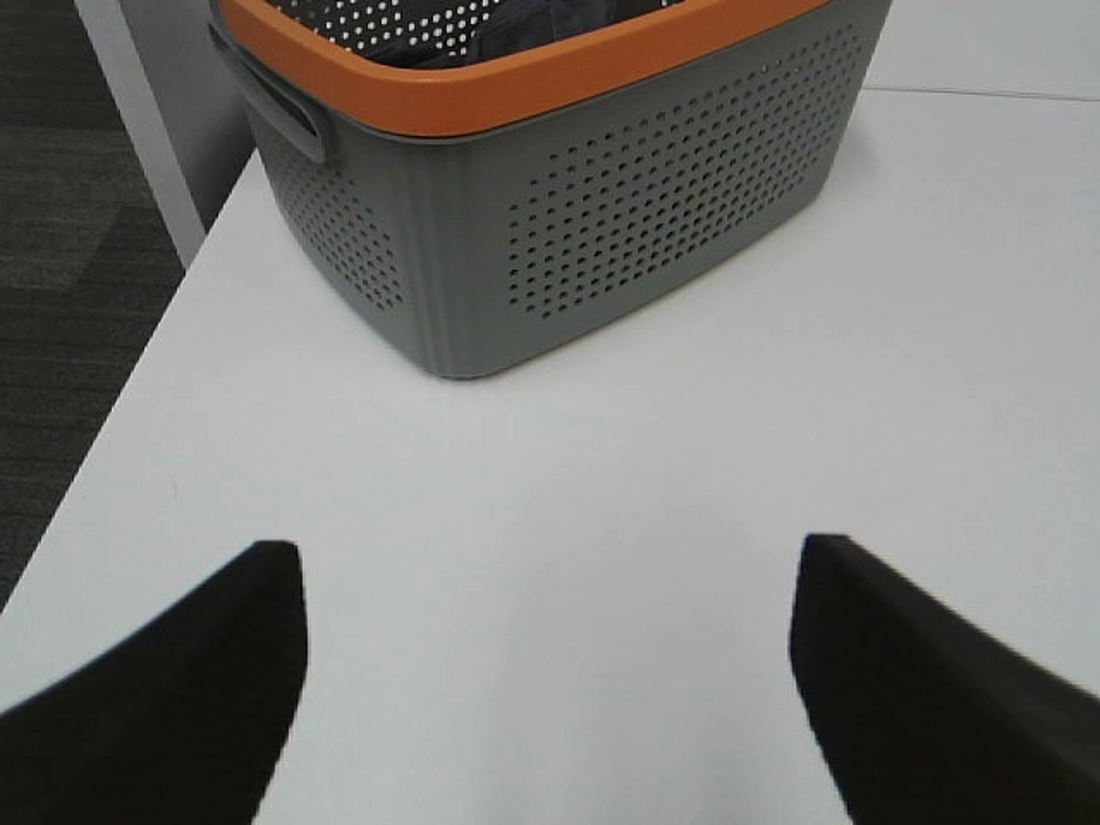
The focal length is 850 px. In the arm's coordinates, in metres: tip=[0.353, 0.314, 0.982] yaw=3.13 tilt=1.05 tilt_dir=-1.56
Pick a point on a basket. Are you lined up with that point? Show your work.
Basket: at (502, 205)
Spot straight below the gripper: below the image
Offset right in the image ≈ -0.021 m
Offset up in the image ≈ 0.250 m
Image right, in the arm's axes = (cos(yaw), sin(yaw)) = (cos(3.13), sin(3.13)) = (-1.000, 0.012)
Image up, in the arm's axes = (-sin(yaw), cos(yaw)) = (-0.012, -1.000)
Move = offset right × image right + offset up × image up = -0.021 × (-1.000, 0.012) + 0.250 × (-0.012, -1.000) = (0.018, -0.250) m
New position = tip + move = (0.353, 0.314) + (0.018, -0.250) = (0.371, 0.064) m
Distance to move = √(0.018² + (-0.250)²) = 0.251 m
Lined up (within 0.02 m)? 0.251 ≥ 0.02, so no
